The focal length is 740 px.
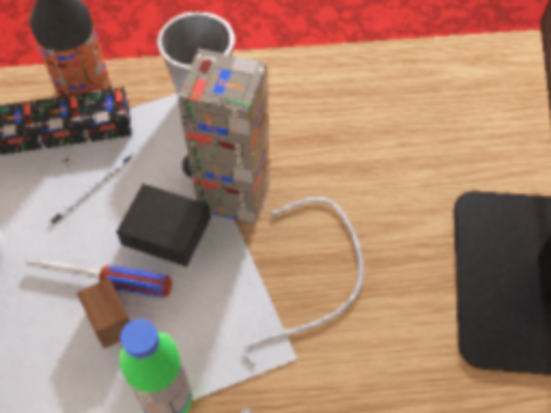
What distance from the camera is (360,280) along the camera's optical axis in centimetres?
81.5

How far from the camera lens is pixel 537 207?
861 millimetres

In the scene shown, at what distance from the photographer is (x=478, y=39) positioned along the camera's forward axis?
101.4 centimetres

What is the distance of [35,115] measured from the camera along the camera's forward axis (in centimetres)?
90.1

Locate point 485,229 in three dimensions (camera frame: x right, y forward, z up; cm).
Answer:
(24.0, 84.6, -2.6)

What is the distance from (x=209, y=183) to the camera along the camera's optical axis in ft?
2.663

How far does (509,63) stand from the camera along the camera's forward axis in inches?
39.04

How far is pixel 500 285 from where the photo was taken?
0.808 meters

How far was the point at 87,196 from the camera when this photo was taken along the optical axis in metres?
0.880
